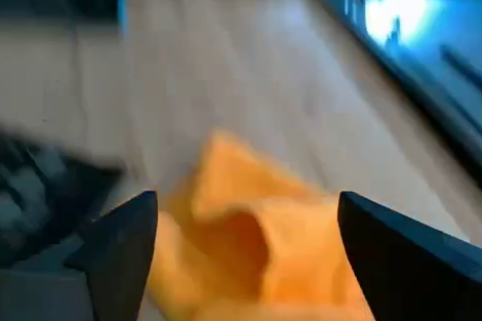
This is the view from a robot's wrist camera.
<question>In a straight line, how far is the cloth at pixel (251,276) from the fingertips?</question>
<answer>Close to 10.9 cm.</answer>
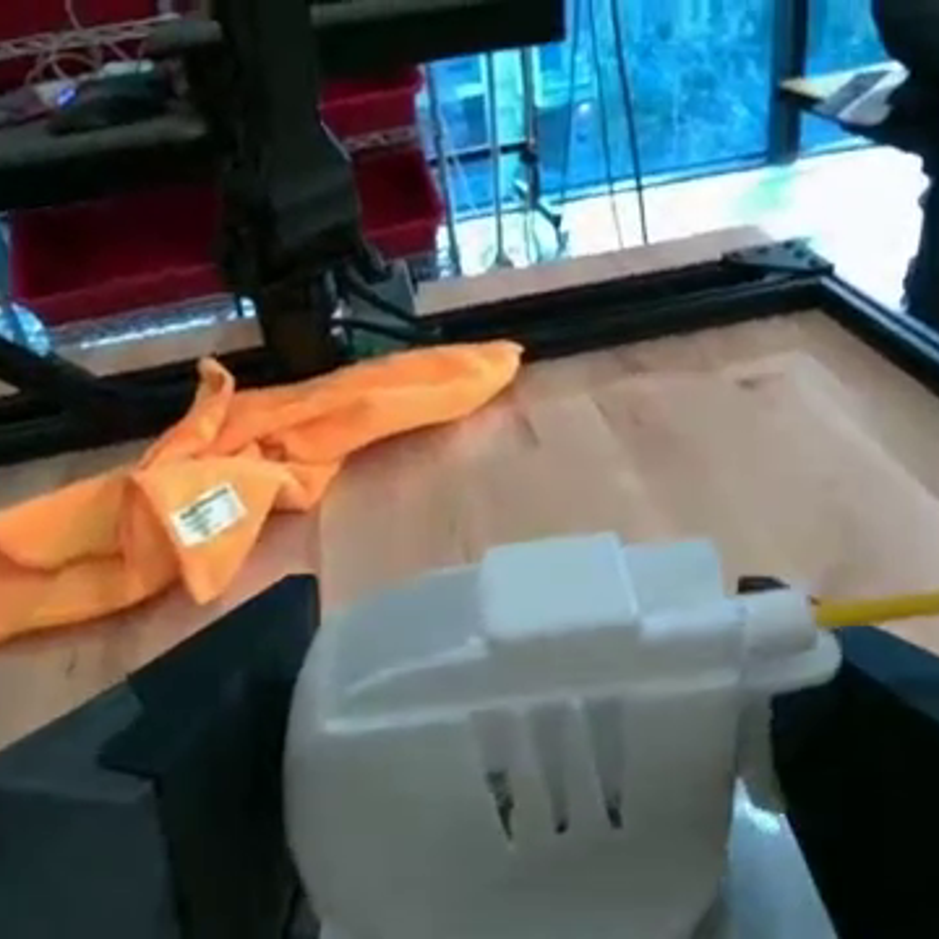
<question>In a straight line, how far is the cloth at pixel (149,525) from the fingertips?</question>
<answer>Close to 35.0 cm.</answer>
